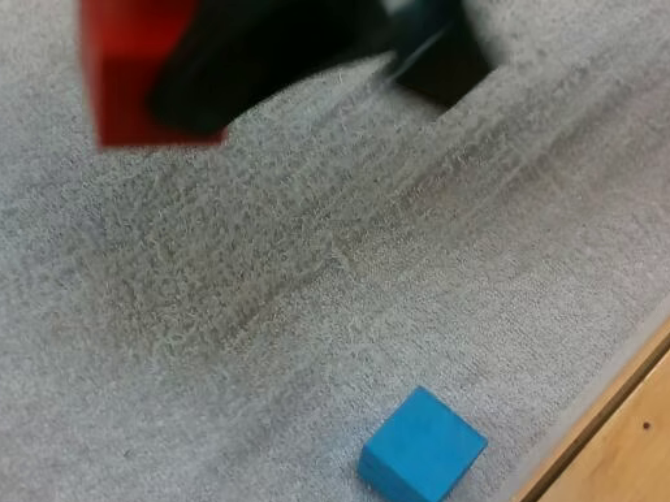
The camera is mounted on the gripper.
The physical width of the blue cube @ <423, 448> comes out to 4.0 cm.
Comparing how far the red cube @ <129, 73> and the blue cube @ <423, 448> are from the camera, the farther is the blue cube.
